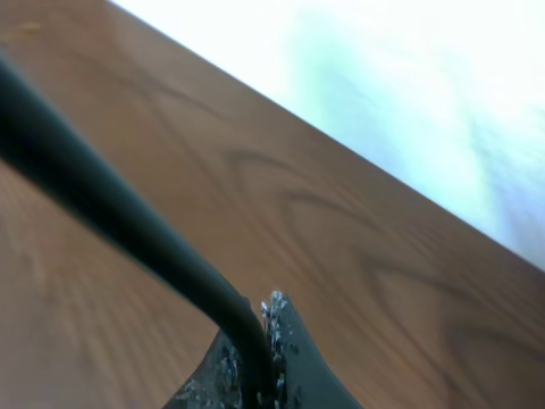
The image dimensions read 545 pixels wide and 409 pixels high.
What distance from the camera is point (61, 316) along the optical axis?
346 millimetres

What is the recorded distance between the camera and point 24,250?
15.33 inches

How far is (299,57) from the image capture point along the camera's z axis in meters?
0.405

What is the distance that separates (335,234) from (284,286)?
7.6 cm

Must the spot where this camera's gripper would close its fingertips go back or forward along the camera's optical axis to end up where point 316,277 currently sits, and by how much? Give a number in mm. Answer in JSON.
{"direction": "forward", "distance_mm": 259}

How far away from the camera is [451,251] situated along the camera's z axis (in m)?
0.360

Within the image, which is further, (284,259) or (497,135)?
(284,259)

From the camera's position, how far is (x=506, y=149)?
0.300 meters

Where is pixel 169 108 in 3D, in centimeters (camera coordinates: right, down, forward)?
(-14.3, -13.3, 50.4)

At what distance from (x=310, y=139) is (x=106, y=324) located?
303 millimetres

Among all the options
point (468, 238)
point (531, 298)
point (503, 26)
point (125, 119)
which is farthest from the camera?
point (125, 119)

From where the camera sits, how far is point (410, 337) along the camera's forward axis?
0.318m

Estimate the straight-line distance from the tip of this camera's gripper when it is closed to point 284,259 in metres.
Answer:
0.272

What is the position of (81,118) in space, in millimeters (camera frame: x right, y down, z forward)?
(-270, -121, 504)

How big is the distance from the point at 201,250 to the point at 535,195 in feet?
0.983

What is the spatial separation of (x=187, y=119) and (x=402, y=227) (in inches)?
11.84

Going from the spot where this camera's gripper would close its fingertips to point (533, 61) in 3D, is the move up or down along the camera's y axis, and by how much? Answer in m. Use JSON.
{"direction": "up", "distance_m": 0.128}

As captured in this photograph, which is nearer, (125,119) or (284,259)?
(284,259)

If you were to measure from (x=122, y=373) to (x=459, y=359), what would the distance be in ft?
0.932

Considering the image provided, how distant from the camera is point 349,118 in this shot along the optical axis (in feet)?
1.344

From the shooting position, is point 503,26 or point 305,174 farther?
point 305,174

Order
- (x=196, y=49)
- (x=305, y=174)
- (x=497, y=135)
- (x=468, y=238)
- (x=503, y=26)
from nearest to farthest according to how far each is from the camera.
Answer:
(x=503, y=26) → (x=497, y=135) → (x=468, y=238) → (x=305, y=174) → (x=196, y=49)

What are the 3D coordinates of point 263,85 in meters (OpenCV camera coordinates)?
(-0.012, -0.158, 0.490)

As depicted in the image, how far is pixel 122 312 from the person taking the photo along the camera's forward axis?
0.344m

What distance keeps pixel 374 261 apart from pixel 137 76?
0.436m

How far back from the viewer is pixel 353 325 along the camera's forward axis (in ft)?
1.072

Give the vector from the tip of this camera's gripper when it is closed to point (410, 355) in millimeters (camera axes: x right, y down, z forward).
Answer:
(119, 91, 216)
